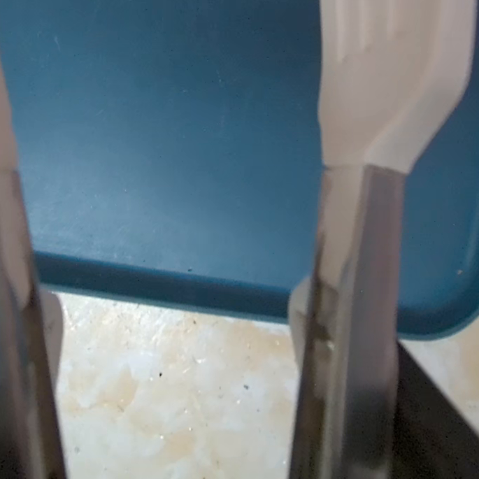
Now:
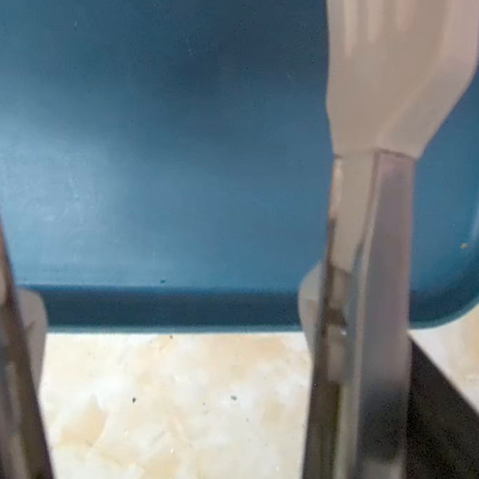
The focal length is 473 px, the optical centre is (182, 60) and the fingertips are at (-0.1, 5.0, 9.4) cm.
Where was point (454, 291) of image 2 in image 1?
[449, 312]
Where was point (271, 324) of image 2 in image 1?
[279, 316]
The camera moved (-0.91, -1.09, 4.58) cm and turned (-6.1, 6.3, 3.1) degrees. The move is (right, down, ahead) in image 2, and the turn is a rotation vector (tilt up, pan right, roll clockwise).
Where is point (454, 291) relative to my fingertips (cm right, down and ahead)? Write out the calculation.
In image 1: (449, 312)
Lens distortion: small
With the camera's turn undone = (449, 312) rotated by (6.1, -6.3, -3.1) degrees = (384, 228)
Shift in x = 384 - 454 = -70 px
Pixels from centre = 384 - 182 = 202 px
Depth = (focal length * move right - pixels from centre * move ahead) / shift = (473 * (-0.91) - 202 * 4.58) / (-70) = (-430.43 - 925.16) / (-70) = -1355.59 / (-70) = 19.4 cm
Right of the camera ≈ 11.2 cm
Down from the camera ≈ 8.9 cm
From the fingertips = (right, down, depth) - fingertips = (11.2, 8.9, 19.4) - (-0.1, 5.0, 9.4) = (11.3, 3.9, 10.0) cm
Between the fingers? no
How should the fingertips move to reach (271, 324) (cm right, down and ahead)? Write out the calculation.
In image 1: (279, 316)
Lens distortion: small
With the camera's turn undone = (279, 316) rotated by (6.1, -6.3, -3.1) degrees = (234, 247)
Shift in y = 247 - 324 = -77 px
Pixels from centre = 247 - 60 = 187 px
Depth = (focal length * move down - pixels from centre * move ahead) / shift = (473 * (-1.09) - 187 * 4.58) / (-77) = (-515.57 - 856.46) / (-77) = -1372.03 / (-77) = 17.8 cm
Right of the camera ≈ 3.4 cm
Down from the camera ≈ 9.3 cm
From the fingertips = (right, down, depth) - fingertips = (3.4, 9.3, 17.8) - (-0.1, 5.0, 9.4) = (3.5, 4.3, 8.4) cm
Between the fingers? no
